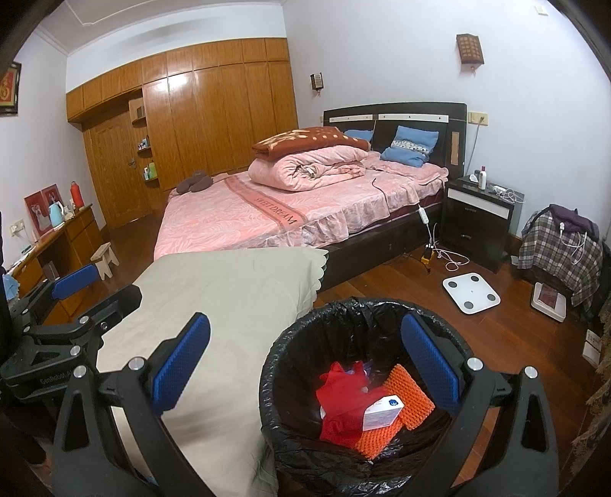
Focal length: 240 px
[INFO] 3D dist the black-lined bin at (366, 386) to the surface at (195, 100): 3.57 m.
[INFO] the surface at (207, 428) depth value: 0.25 m.
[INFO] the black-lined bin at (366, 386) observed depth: 0.34 m.
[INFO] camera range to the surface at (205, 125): 2.74 m.
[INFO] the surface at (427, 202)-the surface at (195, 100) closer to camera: The surface at (427, 202).
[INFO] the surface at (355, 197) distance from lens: 1.20 m.
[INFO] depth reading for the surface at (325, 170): 1.38 m.
